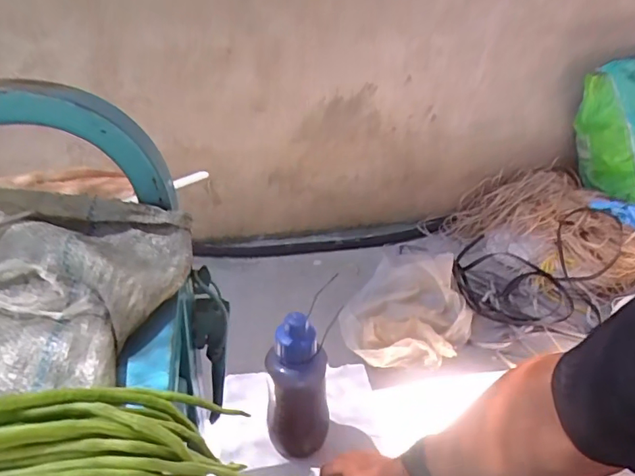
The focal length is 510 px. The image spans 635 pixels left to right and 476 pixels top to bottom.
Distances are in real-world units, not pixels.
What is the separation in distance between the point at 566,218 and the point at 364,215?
86.0 centimetres

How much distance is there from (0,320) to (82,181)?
22.5 cm

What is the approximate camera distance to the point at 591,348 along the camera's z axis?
353 mm

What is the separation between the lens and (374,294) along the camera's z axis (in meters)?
1.726

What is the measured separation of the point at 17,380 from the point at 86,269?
9.1cm

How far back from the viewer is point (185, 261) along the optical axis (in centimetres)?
42.1

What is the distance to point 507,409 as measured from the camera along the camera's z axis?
1.361ft

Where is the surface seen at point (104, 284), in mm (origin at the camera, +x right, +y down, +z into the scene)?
(-149, 32, 357)

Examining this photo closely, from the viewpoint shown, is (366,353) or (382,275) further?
(382,275)

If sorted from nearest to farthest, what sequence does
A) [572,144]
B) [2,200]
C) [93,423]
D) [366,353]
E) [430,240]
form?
[93,423], [2,200], [366,353], [430,240], [572,144]

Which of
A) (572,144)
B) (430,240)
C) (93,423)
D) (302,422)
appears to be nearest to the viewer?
(93,423)

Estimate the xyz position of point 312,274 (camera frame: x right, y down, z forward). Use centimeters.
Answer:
(-2.1, 14.2, 200.1)

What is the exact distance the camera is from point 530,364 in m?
0.406

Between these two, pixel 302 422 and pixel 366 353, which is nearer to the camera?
pixel 302 422

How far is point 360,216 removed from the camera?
2.425 metres

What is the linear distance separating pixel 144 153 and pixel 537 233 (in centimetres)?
182.8

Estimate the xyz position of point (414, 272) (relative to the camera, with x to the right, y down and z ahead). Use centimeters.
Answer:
(33.8, 12.0, 179.3)

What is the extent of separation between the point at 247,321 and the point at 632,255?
1357 millimetres

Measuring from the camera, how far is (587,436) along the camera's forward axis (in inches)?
14.16

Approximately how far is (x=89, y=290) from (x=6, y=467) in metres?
0.144

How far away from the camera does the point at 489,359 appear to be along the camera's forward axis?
5.217 feet

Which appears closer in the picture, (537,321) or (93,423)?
(93,423)

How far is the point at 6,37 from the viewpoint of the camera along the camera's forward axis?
125.0 centimetres
